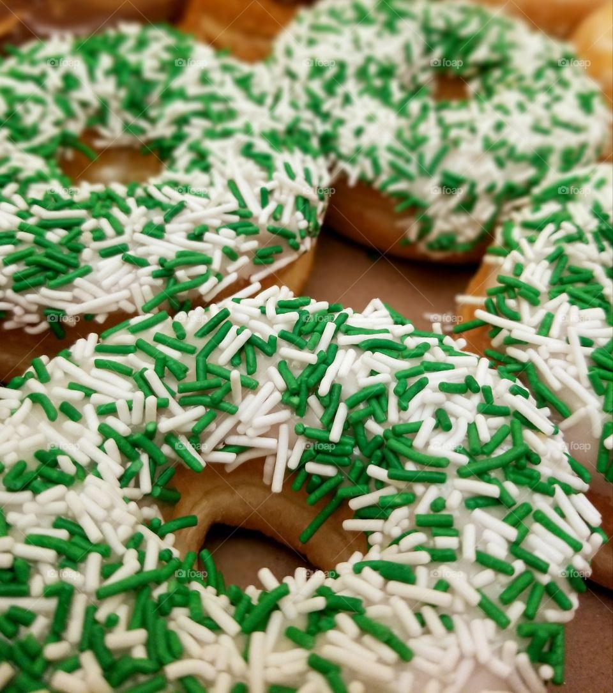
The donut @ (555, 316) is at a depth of 16.2cm.
